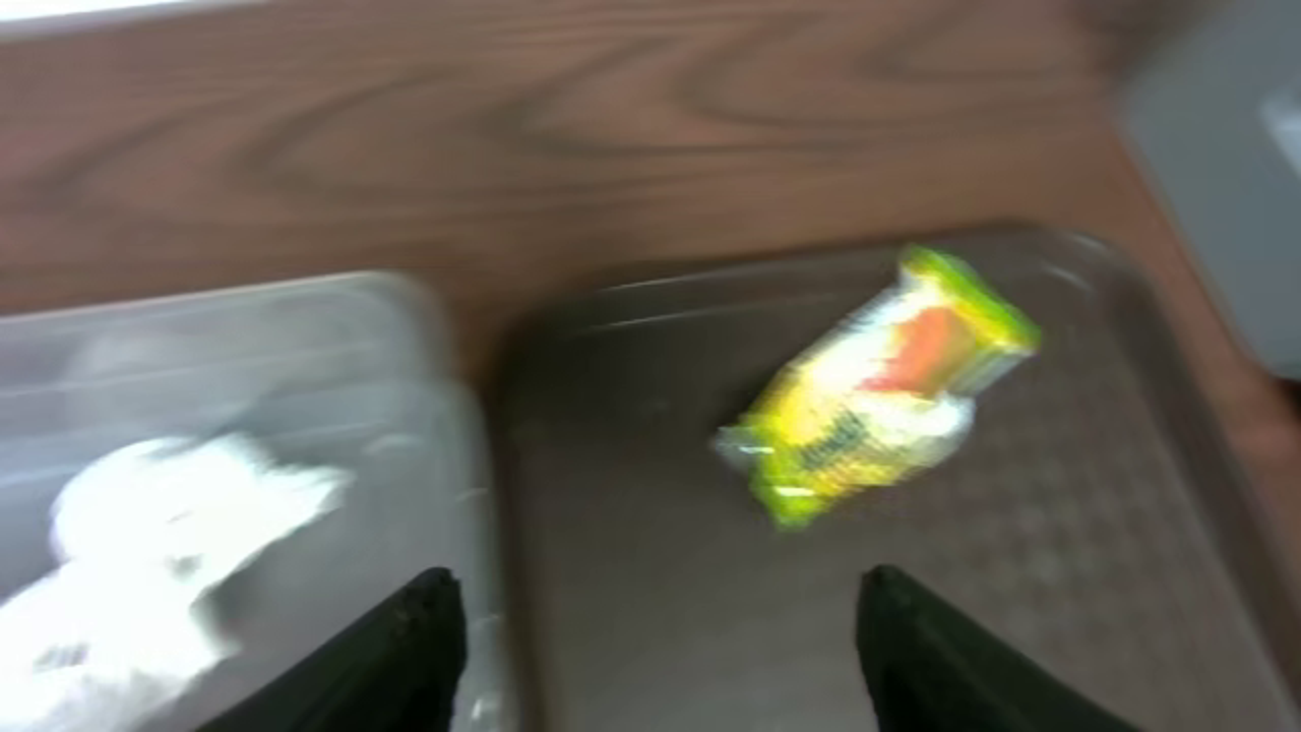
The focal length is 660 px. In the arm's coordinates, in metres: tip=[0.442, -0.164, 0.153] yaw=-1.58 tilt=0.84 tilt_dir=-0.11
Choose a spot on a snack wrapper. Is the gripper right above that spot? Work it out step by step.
Snack wrapper: pixel (860, 415)
Where the gripper would land: (604, 615)
Error right in the picture ≈ 0.097 m
Error up in the picture ≈ 0.074 m
Picture right, in the arm's axes = (cos(yaw), sin(yaw)) = (cos(-1.58), sin(-1.58)) = (-0.009, -1.000)
Picture up, in the arm's axes = (-sin(yaw), cos(yaw)) = (1.000, -0.009)
Move = error right × picture right + error up × picture up = 0.097 × (-0.009, -1.000) + 0.074 × (1.000, -0.009) = (0.073, -0.098) m
New position = tip + move = (0.442, -0.164) + (0.073, -0.098) = (0.515, -0.262) m
Length of the move = √(0.073² + (-0.098)²) = 0.122 m
Lined up (within 0.02 m)? 0.122 ≥ 0.02, so no
